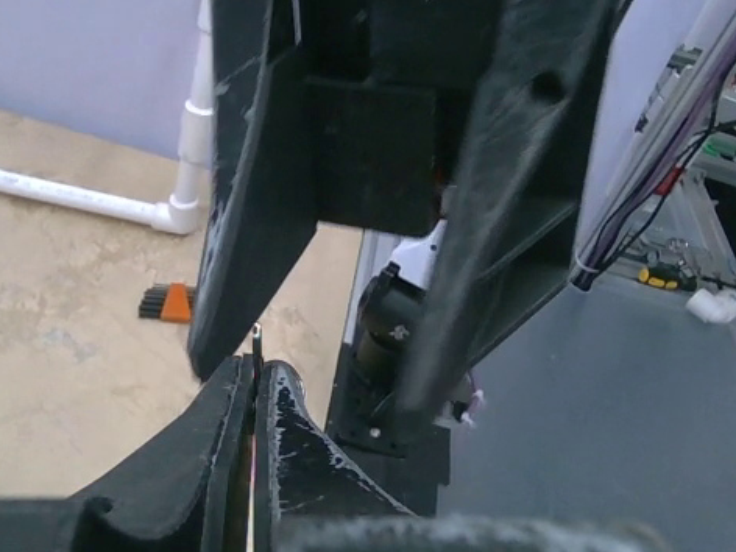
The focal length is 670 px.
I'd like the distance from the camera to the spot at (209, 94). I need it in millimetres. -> 667 millimetres.
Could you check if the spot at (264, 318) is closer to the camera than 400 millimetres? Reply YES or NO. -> NO
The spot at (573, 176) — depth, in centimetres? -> It's 17.7 centimetres away.
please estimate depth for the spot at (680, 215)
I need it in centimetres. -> Roughly 113.3 centimetres.
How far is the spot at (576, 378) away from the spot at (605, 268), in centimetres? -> Looks like 19.7 centimetres.
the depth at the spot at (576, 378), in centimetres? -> About 80.0 centimetres.
